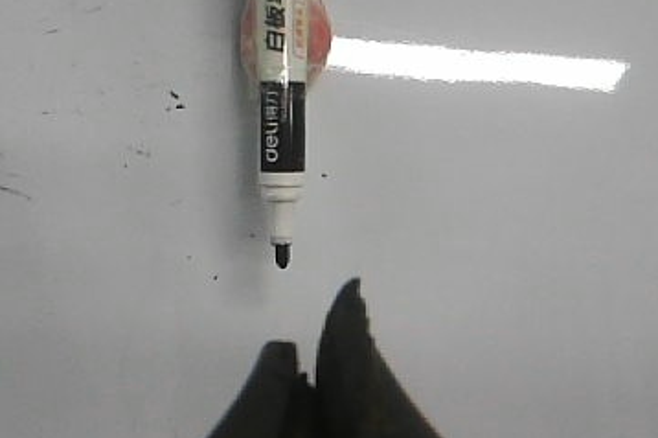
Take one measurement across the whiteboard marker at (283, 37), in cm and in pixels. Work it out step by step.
Physical span: about 1.7 cm
Edge pixels: (253, 38), (308, 37)
Apparent span = sqrt((308 - 253)^2 + (38 - 37)^2) = 55 px
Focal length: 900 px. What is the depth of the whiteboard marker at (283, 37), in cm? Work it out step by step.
Depth = focal length * physical span / apparent span = 900 * 1.7 / 55 = 27.8 cm
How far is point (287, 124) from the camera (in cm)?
27.3
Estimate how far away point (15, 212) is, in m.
0.295
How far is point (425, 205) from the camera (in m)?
0.305
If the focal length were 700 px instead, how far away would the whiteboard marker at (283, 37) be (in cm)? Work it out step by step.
Depth = focal length * physical span / apparent span = 700 * 1.7 / 55 = 21.6 cm
